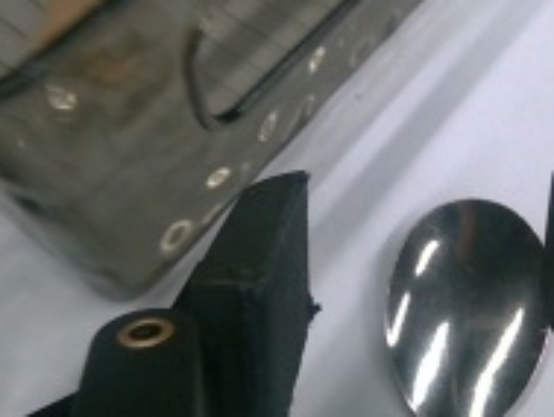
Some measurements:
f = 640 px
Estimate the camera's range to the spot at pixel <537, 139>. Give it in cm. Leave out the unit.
16.4
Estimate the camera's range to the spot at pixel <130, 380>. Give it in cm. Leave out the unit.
6.5
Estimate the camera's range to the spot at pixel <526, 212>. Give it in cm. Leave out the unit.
15.5
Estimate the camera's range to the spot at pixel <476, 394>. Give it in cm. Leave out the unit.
13.1
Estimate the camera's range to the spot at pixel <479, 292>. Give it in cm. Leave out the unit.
13.2
